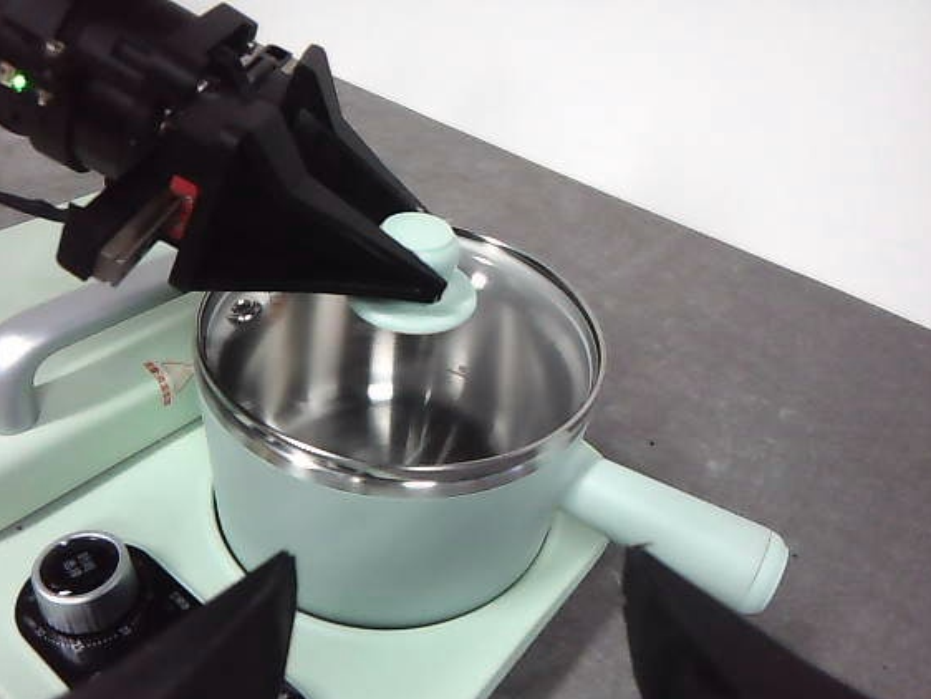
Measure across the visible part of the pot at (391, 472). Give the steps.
Physical span ≈ 15.4 cm
Edges: (482, 237), (497, 593)
Span in pixels = √((497 − 482)² + (593 − 237)²) = 356 px
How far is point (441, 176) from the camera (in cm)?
74.2
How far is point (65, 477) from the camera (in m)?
0.314
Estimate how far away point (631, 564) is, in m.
0.116
